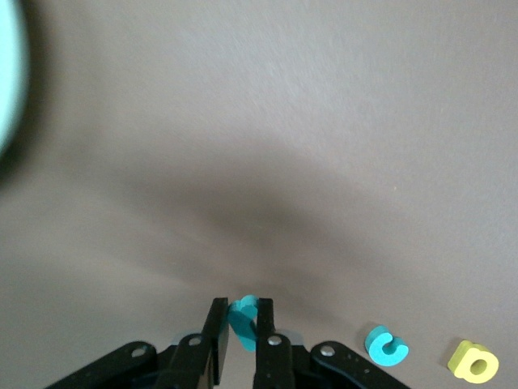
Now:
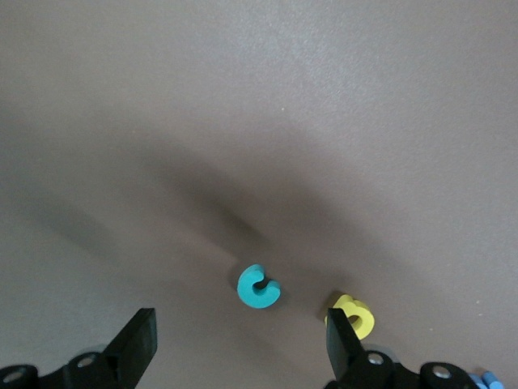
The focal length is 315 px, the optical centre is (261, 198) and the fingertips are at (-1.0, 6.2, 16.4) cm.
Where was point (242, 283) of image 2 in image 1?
[373, 346]
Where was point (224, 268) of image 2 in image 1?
[351, 333]
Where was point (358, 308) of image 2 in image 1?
[482, 352]
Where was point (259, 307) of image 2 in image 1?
[392, 364]
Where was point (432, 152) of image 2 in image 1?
out of view
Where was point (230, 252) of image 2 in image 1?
[355, 318]
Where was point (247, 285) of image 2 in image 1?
[377, 347]
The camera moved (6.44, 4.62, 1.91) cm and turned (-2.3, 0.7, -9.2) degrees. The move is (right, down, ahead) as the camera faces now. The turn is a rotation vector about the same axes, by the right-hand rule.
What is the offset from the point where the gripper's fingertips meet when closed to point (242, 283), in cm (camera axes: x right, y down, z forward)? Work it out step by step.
Match in image 1: (373, 346)
Lens distortion: small
With the camera's turn undone = (373, 346) rotated by (2.3, -0.7, 9.2) degrees = (343, 346)
Parallax in x = 343 - 242 = 101 px
Pixels from centre = 343 - 261 = 82 px
Depth = (focal length · move right - pixels from centre · move ahead) / parallax = (315 · 6.44 - 82 · 1.91) / 101 = (2028.6 - 156.62) / 101 = 1871.98 / 101 = 18.5 cm
Right of the camera = (x - centre x) · depth / focal length = (242 - 261) · 18.5 / 315 = -1.1 cm
Down from the camera = (y - centre y) · depth / focal length = (283 - 198) · 18.5 / 315 = 5.0 cm
Offset = (right, down, depth) - fingertips = (-1.1, 5.0, 18.5) - (-1.0, 6.2, 16.4) = (-0.1, -1.2, 2.1) cm
Between the fingers? no
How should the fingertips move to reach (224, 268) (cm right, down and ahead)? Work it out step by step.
Match in image 1: (351, 333)
Lens distortion: small
With the camera's turn undone = (351, 333) rotated by (2.3, -0.7, 9.2) degrees = (324, 330)
Parallax in x = 324 - 224 = 100 px
Pixels from centre = 324 - 261 = 63 px
Depth = (focal length · move right - pixels from centre · move ahead) / parallax = (315 · 6.44 - 63 · 1.91) / 100 = (2028.6 - 120.33) / 100 = 1908.27 / 100 = 19.1 cm
Right of the camera = (x - centre x) · depth / focal length = (224 - 261) · 19.1 / 315 = -2.2 cm
Down from the camera = (y - centre y) · depth / focal length = (268 - 198) · 19.1 / 315 = 4.2 cm
Offset = (right, down, depth) - fingertips = (-2.2, 4.2, 19.1) - (-1.0, 6.2, 16.4) = (-1.2, -2.0, 2.7) cm
Between the fingers? no
